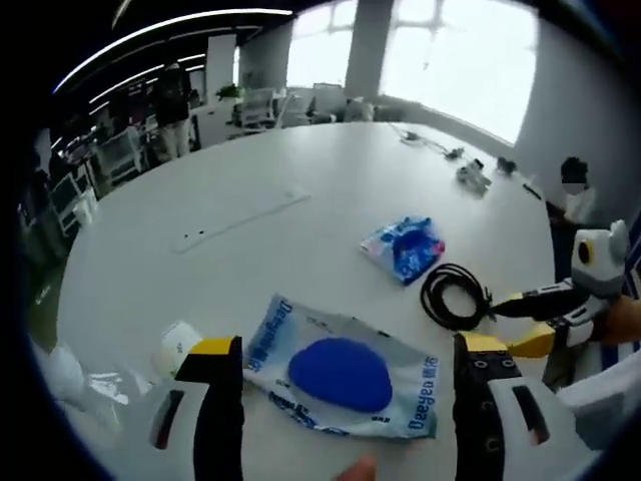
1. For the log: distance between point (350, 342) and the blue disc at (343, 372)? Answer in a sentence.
The direct distance between point (350, 342) and the blue disc at (343, 372) works out to 3.7cm.
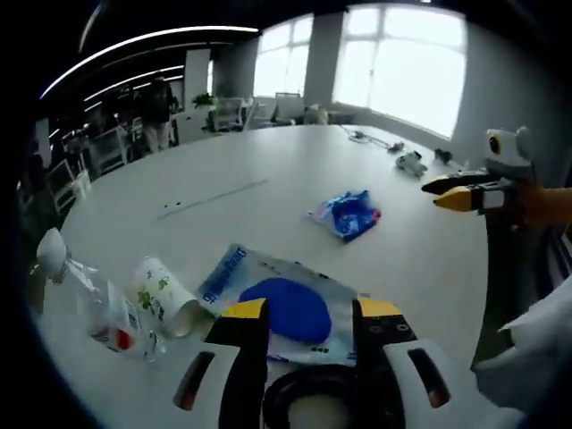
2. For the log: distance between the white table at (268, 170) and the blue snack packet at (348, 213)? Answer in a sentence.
The direct distance between the white table at (268, 170) and the blue snack packet at (348, 213) works out to 28.0cm.
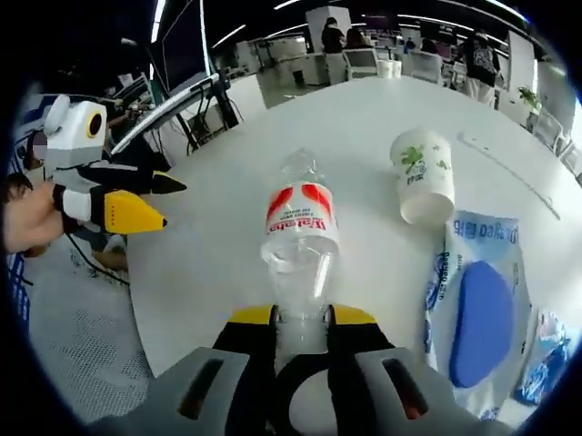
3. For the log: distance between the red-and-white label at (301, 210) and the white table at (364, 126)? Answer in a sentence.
The direct distance between the red-and-white label at (301, 210) and the white table at (364, 126) works out to 26.7cm.
